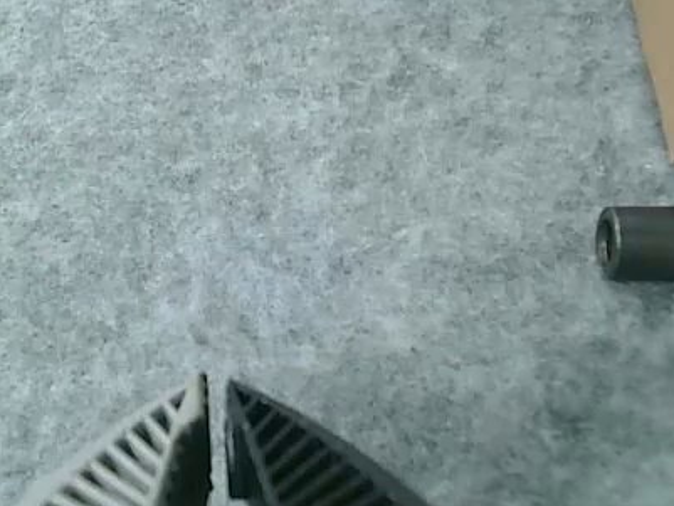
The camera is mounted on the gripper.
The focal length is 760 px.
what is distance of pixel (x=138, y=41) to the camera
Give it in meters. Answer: Pixel (x=138, y=41) is at a depth of 0.254 m.
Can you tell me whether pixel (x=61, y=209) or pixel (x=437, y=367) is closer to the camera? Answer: Of pixel (x=61, y=209) and pixel (x=437, y=367), the shallower in depth is pixel (x=437, y=367).
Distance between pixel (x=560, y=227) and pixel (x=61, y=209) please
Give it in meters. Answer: Taking depth into account, pixel (x=560, y=227) and pixel (x=61, y=209) are 0.144 m apart.
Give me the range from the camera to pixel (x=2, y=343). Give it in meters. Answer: The camera sees pixel (x=2, y=343) at a depth of 0.204 m.
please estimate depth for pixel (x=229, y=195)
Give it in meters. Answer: Pixel (x=229, y=195) sits 0.222 m from the camera.
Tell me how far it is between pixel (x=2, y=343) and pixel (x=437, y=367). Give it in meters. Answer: The Euclidean distance from pixel (x=2, y=343) to pixel (x=437, y=367) measures 0.118 m.
